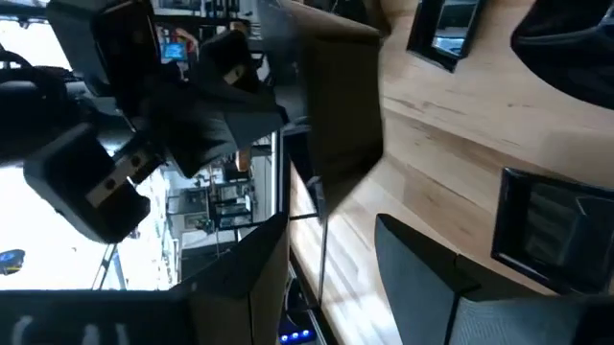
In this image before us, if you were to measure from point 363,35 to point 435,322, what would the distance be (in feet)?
0.339

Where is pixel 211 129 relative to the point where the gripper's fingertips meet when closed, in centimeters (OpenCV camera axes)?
(-7.4, -4.9, 9.3)

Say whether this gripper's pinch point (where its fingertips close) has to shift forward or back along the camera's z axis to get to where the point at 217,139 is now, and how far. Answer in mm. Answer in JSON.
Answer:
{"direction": "forward", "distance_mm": 97}

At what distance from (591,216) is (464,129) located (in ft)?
0.336

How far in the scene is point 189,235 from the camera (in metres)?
3.935

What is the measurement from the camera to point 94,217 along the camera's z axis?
0.553 feet

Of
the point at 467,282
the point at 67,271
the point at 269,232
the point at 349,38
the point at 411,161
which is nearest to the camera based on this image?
the point at 467,282

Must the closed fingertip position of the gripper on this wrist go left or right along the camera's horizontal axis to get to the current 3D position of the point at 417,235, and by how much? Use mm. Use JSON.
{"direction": "right", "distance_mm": 21}

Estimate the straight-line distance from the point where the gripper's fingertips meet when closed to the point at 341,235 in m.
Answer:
0.387

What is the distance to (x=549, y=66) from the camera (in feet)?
0.517

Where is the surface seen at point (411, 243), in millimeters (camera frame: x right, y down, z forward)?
(27, 18, 82)

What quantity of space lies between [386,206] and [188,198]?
3929 millimetres

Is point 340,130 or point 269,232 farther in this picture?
point 340,130

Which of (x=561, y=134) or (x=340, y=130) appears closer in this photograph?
(x=340, y=130)

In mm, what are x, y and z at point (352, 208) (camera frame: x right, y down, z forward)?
(62, 47, 442)

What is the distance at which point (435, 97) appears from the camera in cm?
26.7

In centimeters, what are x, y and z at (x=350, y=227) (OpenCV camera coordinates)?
(6.0, 7.6, 45.1)

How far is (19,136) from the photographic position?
0.649 feet

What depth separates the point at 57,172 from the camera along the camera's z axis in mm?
154

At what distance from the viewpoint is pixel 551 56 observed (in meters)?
0.157

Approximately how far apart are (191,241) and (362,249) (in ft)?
12.855

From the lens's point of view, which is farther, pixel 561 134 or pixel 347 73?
pixel 561 134

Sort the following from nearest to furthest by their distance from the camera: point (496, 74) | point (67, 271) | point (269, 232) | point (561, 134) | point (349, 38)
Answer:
point (269, 232) → point (349, 38) → point (561, 134) → point (496, 74) → point (67, 271)

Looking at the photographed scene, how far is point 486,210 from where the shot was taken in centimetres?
22.7

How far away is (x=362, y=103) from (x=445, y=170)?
169 mm

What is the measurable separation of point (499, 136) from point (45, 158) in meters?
0.269

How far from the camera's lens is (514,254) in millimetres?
195
